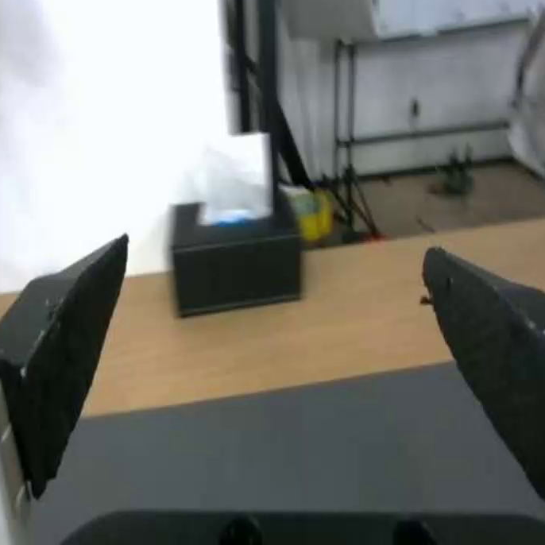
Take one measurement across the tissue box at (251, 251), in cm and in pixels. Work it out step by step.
Real size ≈ 19.2 cm
Endpoints: (172, 262), (301, 245)
Size in pixels = √((301 - 172)² + (262 - 245)²) = 130 px
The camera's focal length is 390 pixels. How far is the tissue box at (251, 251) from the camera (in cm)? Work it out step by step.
Distance from the camera = focal length · real size / size in pixels = 390 · 19.2 / 130 = 57.6 cm
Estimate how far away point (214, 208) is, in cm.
59.9
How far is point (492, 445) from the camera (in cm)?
39.4
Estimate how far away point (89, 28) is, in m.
0.563
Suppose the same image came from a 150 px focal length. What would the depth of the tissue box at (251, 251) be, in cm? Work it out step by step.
Distance from the camera = focal length · real size / size in pixels = 150 · 19.2 / 130 = 22.2 cm
